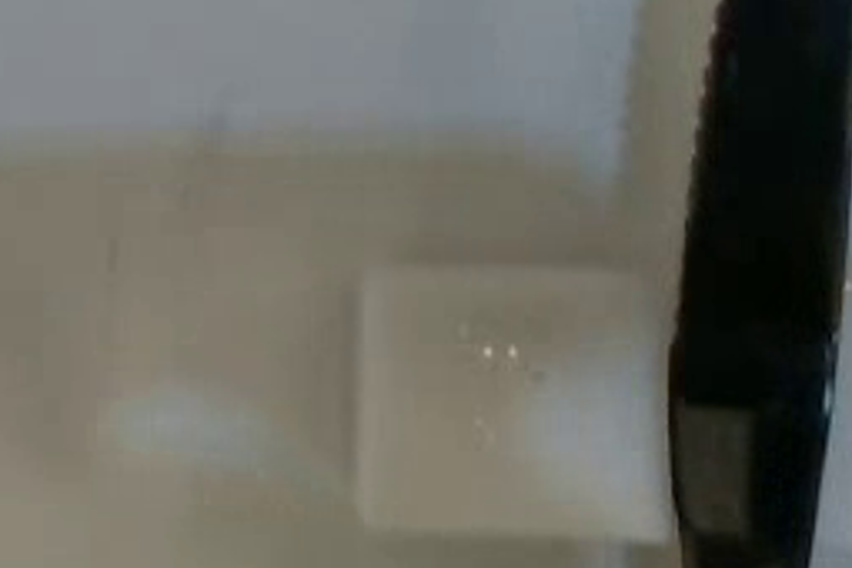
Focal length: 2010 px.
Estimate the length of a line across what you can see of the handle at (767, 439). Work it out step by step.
Actual size ≈ 1.6 cm
Edge pixels: (669, 429), (825, 445)
Size in pixels = √((825 - 669)² + (445 - 429)²) = 157 px
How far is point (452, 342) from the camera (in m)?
0.232
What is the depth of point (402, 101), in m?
0.238
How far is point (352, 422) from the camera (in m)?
0.245
